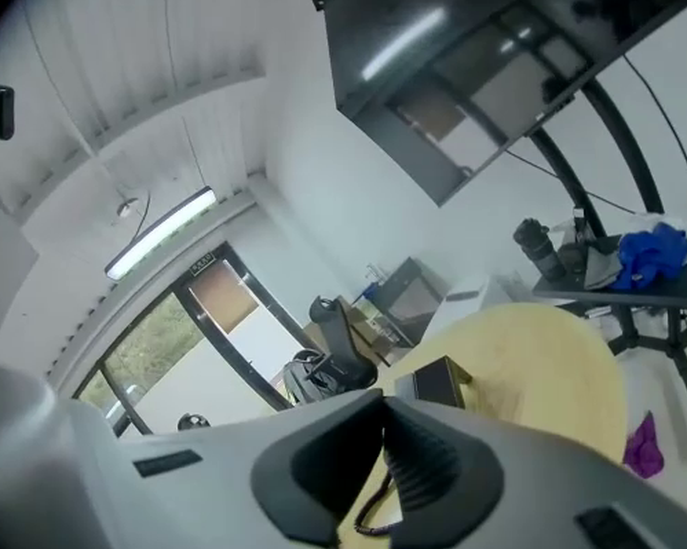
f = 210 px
The distance from the camera to the point at <190, 252> is two hundred nineteen centimetres.
Along the camera's viewing axis, the point at <522, 398> is nineteen centimetres out.
Measured from the camera, the closer of the point at <214, 398> and the point at <478, 235> is the point at <478, 235>.
The distance from the camera to the point at <198, 355> is two hundred twenty-two centimetres.
The depth of the point at <315, 201> is one hundred eighty-four centimetres.
Looking through the camera, the point at <551, 142> is about thirty-one centimetres away.
The 3D distance between the point at <214, 398> and the point at <478, 235> comes to three hundred eight centimetres.
